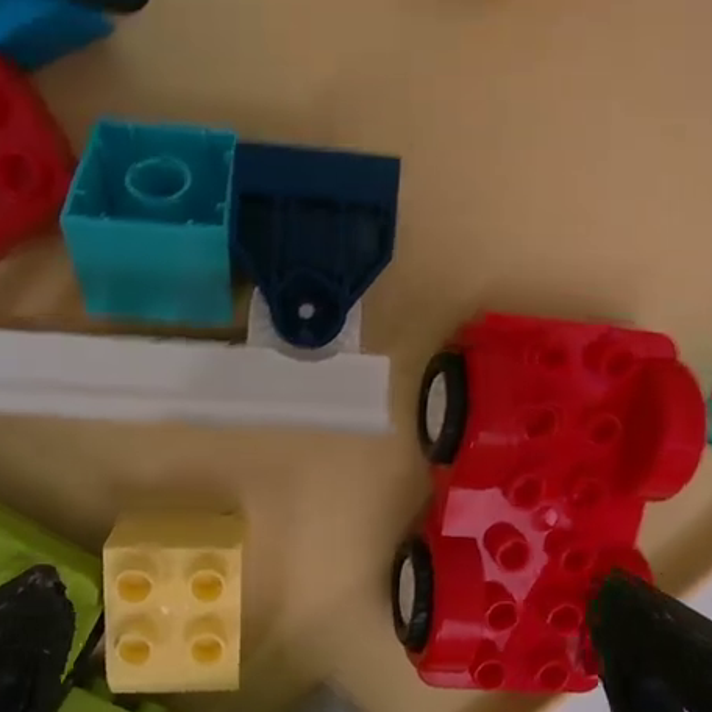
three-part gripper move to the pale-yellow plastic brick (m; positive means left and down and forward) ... [0.037, 0.039, 0.036]
